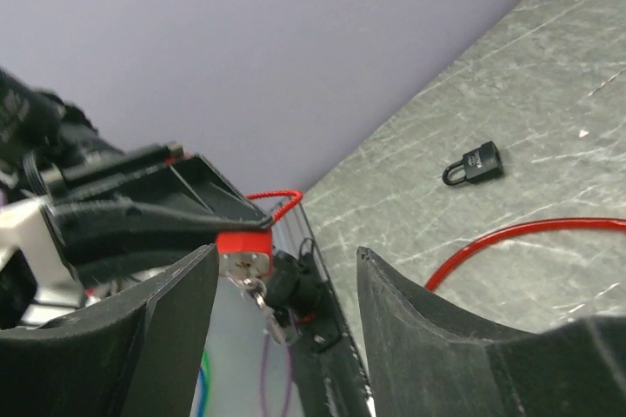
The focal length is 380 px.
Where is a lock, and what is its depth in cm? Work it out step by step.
Pixel: (481, 164)
Opposite edges: (442, 176), (500, 157)
Apparent span = sqrt((500 - 442)**2 + (176 - 157)**2) = 61 px
Physical span ~ 9.3 cm
Distance from the camera = focal length * physical span / apparent span = 380 * 9.3 / 61 = 57.9 cm
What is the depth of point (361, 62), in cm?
74.8
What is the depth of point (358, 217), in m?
0.717
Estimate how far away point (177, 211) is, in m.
0.225
